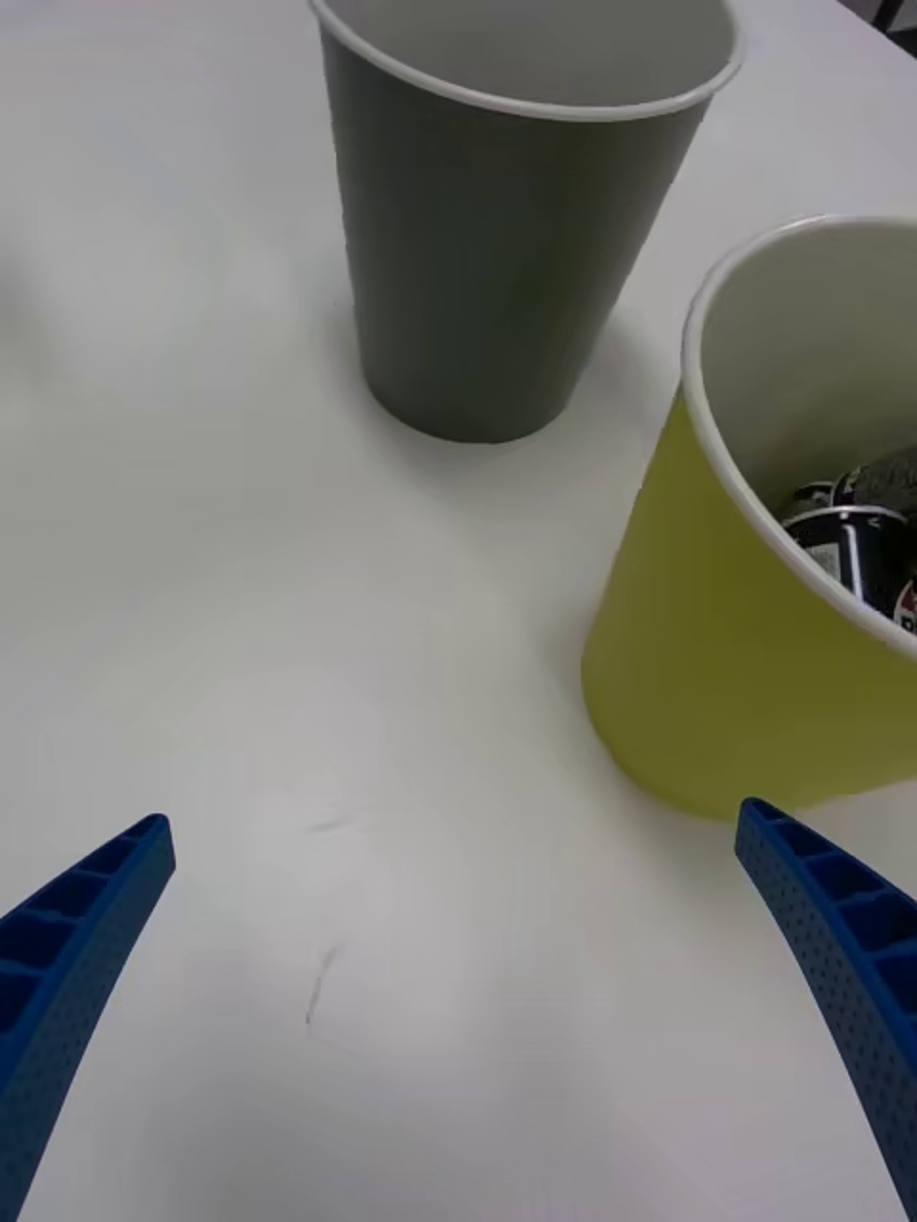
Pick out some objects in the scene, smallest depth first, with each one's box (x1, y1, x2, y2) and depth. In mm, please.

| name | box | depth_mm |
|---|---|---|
| yellow-green paper cup | [583, 218, 917, 817] | 269 |
| black battery | [783, 506, 915, 632] | 298 |
| dark gray paper cup | [313, 0, 741, 443] | 319 |
| black battery | [778, 481, 835, 523] | 367 |

